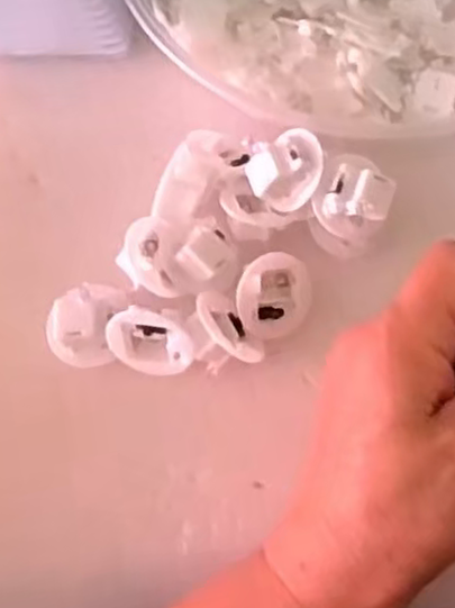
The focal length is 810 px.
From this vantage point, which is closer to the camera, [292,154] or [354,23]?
[292,154]

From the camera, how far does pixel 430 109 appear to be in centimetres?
34.2

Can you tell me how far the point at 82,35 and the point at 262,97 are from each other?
0.289 feet

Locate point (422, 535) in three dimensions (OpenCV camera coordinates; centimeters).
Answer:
(5.7, 6.7, 23.6)

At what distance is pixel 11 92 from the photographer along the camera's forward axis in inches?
14.40

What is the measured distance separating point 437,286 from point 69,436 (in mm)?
147

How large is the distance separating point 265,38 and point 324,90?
3.8 centimetres

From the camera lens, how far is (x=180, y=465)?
310 mm

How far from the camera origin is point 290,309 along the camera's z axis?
31.8 cm

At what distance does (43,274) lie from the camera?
330mm

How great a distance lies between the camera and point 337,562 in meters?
0.240

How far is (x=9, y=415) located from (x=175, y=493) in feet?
0.221

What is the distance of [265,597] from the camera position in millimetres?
249

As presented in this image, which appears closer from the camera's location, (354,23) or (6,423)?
(6,423)

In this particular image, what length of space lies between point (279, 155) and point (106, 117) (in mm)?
97

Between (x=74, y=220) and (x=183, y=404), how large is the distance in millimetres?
91

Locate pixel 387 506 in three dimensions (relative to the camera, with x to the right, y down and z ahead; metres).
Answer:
(0.046, 0.058, 0.235)

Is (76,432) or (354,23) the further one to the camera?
(354,23)

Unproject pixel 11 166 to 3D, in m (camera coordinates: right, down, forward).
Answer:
(-0.089, -0.058, 0.347)

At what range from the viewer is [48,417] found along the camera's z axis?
1.029 ft

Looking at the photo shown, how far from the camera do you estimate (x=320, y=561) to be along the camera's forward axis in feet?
0.800
